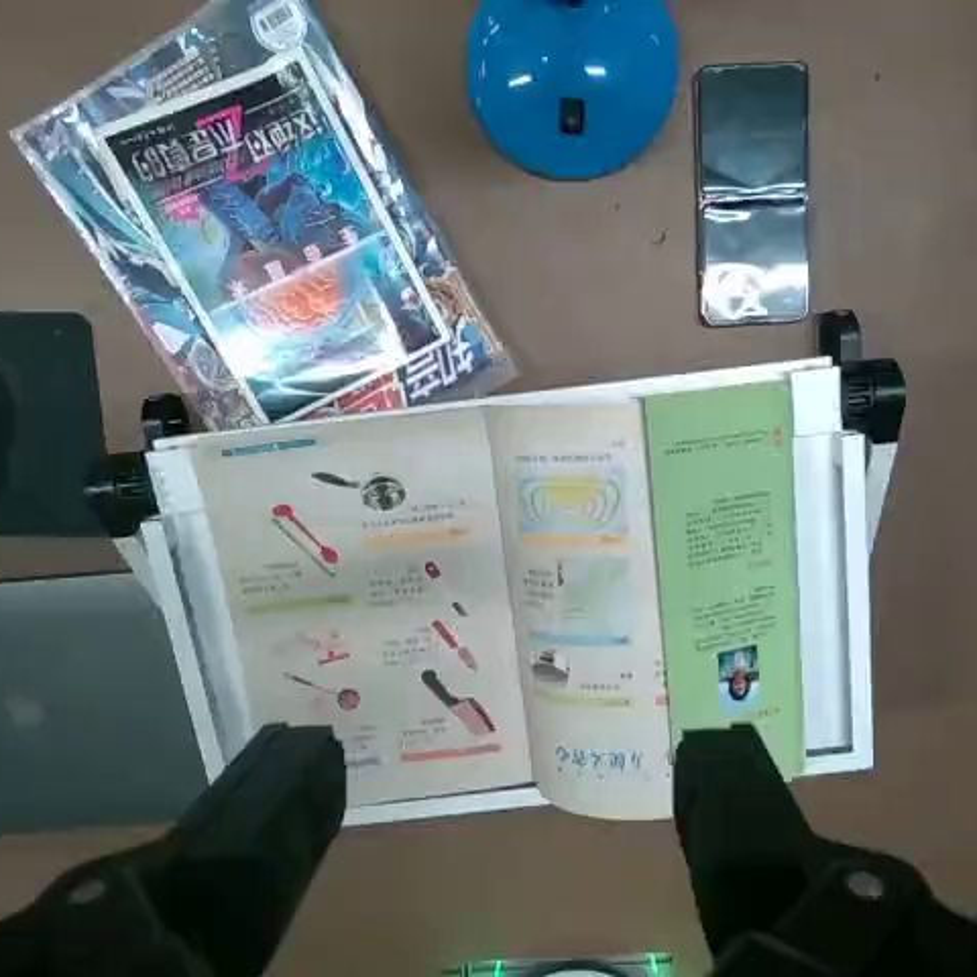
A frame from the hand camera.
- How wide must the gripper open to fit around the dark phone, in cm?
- 7.6cm
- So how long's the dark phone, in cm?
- 16.8cm
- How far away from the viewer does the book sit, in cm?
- 45.3cm
